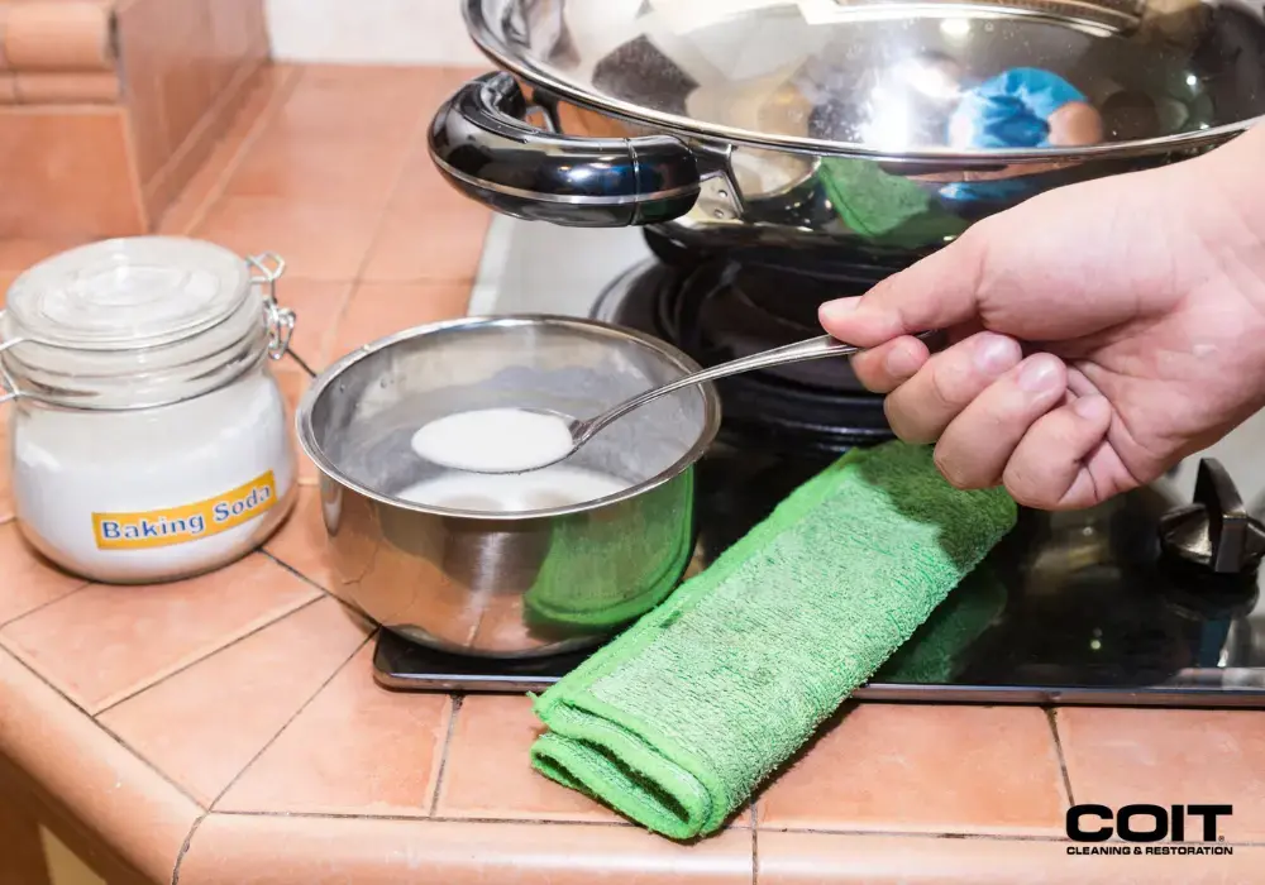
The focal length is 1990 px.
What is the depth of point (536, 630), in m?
0.635
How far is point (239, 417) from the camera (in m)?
0.683
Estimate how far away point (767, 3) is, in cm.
72.3
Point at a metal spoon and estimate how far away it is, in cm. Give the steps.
Location: (650, 396)
Edges: (419, 453), (927, 331)
Span in the image = √((927 - 419)² + (453 - 331)²) = 522 px
True span ≈ 17.1 cm
Depth = focal length · true span / span in the image = 1990 · 17.1 / 522 = 65.2 cm
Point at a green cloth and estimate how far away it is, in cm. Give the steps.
Location: (767, 640)
Edges: (577, 788), (1002, 492)
Span in the image = √((1002 - 577)² + (788 - 492)²) = 518 px
True span ≈ 16.1 cm
Depth = focal length · true span / span in the image = 1990 · 16.1 / 518 = 61.9 cm
